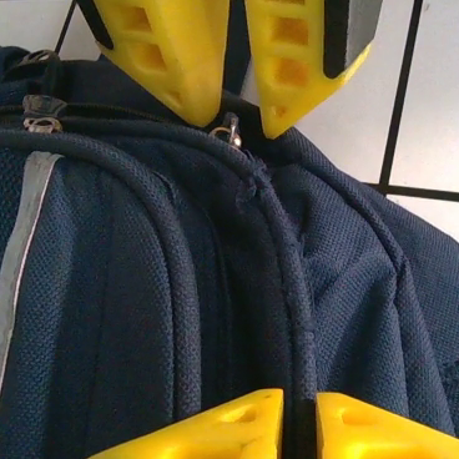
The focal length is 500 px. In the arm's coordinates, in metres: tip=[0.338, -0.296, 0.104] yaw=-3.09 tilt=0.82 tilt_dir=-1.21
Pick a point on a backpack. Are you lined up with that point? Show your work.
Backpack: at (120, 309)
Spot straight below the gripper: (303, 416)
Error right in the image ≈ -0.045 m
Error up in the image ≈ 0.023 m
Image right, in the arm's axes = (cos(yaw), sin(yaw)) = (cos(-3.09), sin(-3.09)) = (-0.999, -0.052)
Image up, in the arm's axes = (-sin(yaw), cos(yaw)) = (0.052, -0.999)
Move = error right * image right + error up * image up = -0.045 * (-0.999, -0.052) + 0.023 * (0.052, -0.999) = (0.046, -0.021) m
Goal = tip + move = (0.338, -0.296) + (0.046, -0.021) = (0.384, -0.317) m
Distance to move = sqrt(0.046^2 + (-0.021)^2) = 0.051 m
Lined up (within 0.02 m)? 0.051 >= 0.02, so no
